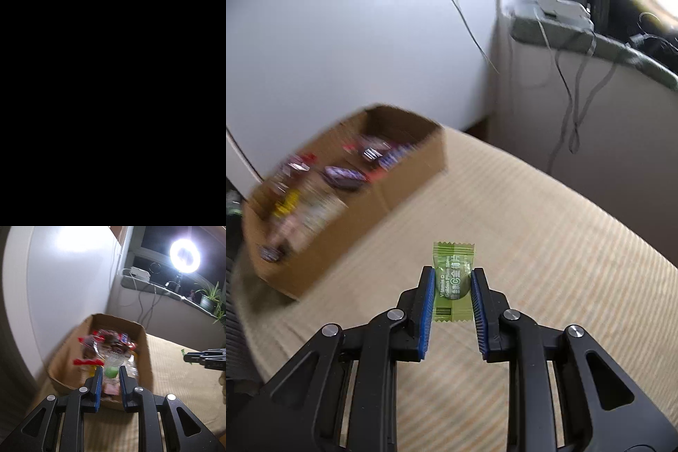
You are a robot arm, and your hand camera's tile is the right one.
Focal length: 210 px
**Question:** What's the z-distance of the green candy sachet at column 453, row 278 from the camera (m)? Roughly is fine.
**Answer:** 0.12 m.

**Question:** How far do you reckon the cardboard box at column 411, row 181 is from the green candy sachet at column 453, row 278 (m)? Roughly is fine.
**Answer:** 0.17 m.

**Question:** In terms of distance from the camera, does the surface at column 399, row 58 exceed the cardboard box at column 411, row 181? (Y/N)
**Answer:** Y.

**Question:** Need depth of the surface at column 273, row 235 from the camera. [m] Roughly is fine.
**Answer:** 0.20 m.

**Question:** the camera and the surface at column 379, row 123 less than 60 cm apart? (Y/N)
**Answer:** Y.

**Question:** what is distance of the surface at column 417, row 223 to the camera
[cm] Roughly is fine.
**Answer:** 25 cm.

